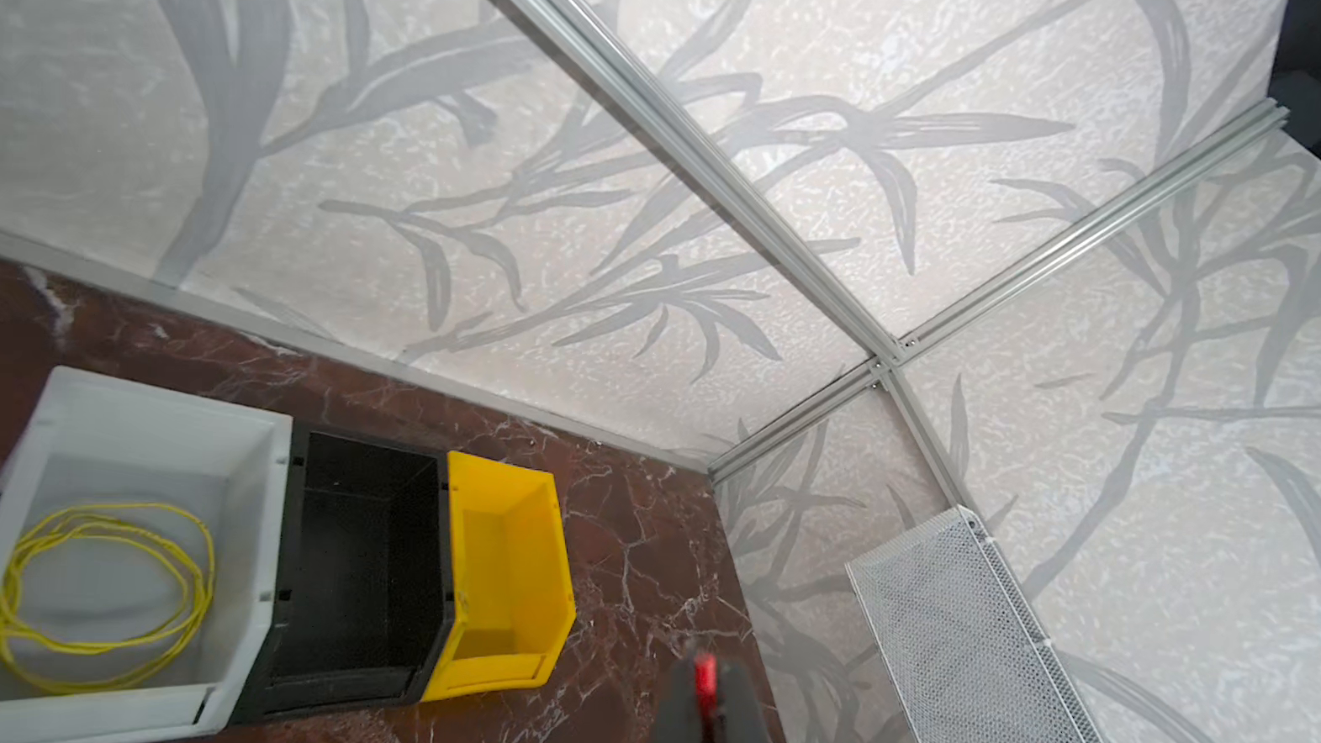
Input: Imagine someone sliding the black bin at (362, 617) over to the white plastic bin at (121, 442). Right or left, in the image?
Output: left
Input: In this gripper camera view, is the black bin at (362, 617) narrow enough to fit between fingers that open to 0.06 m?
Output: No
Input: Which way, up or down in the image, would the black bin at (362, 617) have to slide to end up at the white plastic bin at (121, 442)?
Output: up
